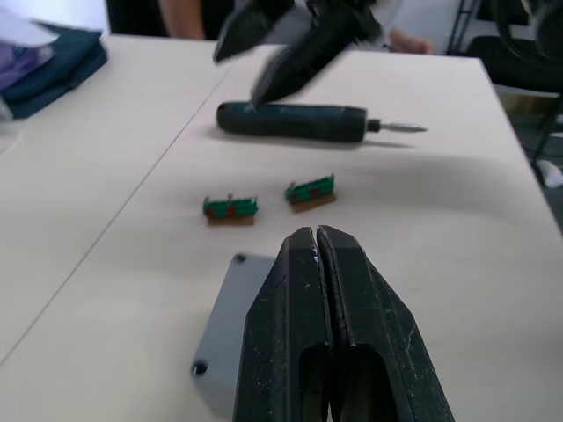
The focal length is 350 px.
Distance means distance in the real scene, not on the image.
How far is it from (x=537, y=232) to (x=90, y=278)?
372 mm

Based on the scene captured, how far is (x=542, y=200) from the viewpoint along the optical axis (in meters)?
0.33

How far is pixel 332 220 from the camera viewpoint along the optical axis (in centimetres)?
30.7

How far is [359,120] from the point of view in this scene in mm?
373

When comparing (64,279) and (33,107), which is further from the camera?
(33,107)

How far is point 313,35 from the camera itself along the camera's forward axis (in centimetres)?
20.5

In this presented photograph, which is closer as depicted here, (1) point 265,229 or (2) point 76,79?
(1) point 265,229

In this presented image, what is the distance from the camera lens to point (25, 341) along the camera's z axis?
0.23 m

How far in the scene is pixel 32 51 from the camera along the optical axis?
439mm

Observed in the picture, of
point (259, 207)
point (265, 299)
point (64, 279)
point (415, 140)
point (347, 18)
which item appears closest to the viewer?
point (265, 299)

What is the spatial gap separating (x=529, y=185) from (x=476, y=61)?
13.14 inches

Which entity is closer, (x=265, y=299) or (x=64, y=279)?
(x=265, y=299)

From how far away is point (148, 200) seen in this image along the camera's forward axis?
330 mm

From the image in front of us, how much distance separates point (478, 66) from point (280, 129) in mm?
393

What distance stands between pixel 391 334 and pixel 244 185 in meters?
0.29

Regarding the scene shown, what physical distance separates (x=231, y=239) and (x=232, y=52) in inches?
5.65

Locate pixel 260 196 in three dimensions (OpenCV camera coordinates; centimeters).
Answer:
(-1.8, -1.3, 33.1)

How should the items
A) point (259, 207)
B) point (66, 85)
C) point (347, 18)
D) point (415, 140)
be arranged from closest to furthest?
point (347, 18) → point (259, 207) → point (415, 140) → point (66, 85)

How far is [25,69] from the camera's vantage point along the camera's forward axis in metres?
0.44

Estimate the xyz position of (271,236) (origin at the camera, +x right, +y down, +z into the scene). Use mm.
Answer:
(-7, 22, 294)

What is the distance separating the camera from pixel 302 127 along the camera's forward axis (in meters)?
0.38

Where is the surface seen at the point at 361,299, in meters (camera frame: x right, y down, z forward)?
(0.015, 0.016, 0.063)
